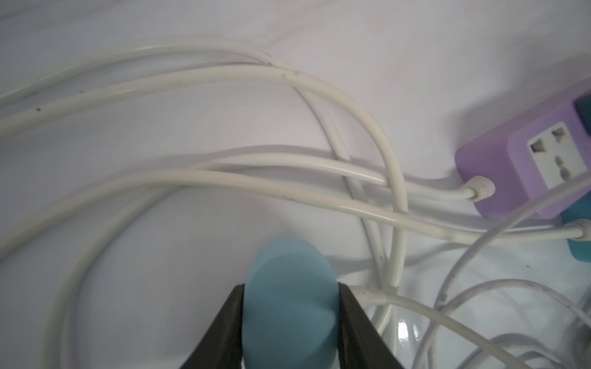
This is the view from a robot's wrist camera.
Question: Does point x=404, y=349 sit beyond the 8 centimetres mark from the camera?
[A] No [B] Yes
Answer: B

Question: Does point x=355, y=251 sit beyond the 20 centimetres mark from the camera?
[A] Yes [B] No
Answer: B

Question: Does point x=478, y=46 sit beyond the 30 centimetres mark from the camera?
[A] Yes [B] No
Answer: B

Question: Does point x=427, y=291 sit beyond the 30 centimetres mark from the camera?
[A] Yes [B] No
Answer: B

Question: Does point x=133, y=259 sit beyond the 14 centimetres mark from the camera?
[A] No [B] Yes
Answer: A

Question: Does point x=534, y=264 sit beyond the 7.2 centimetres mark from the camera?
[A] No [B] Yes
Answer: B

